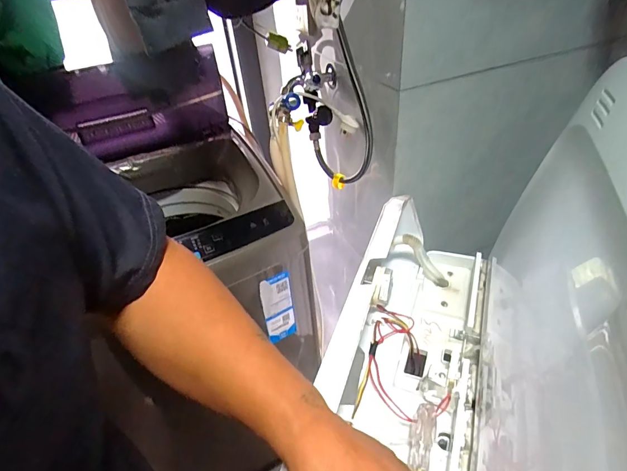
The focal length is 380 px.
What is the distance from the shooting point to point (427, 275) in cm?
60.5

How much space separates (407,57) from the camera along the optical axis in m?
0.430

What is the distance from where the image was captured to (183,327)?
0.300 meters

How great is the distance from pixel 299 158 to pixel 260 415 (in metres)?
0.927

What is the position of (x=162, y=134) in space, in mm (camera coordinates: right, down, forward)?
(-343, -230, 864)

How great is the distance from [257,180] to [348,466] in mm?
659

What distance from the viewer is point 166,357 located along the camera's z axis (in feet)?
0.993

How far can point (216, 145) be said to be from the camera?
0.944m

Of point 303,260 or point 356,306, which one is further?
point 303,260

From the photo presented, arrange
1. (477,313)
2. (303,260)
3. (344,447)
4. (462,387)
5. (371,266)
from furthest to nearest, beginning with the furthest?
(303,260) > (371,266) > (477,313) > (462,387) > (344,447)

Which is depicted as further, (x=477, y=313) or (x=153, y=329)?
(x=477, y=313)

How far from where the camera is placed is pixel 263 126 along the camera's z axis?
3.824 ft

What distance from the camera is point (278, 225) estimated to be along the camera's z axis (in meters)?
0.677

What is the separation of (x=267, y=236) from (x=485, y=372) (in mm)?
393

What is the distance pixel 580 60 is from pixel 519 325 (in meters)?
0.382

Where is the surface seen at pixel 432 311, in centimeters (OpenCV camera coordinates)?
(17.8, 11.4, 56.4)

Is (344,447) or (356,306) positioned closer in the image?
(344,447)

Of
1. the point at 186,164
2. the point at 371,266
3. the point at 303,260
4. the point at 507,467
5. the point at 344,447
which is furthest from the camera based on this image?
the point at 186,164

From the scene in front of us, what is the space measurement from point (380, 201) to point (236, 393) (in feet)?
1.759

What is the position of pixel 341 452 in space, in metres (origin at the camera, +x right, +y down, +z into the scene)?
(0.020, 0.155, 0.269)

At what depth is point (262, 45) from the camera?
102.9cm

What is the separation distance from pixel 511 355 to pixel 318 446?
361mm

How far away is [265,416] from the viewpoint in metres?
0.280
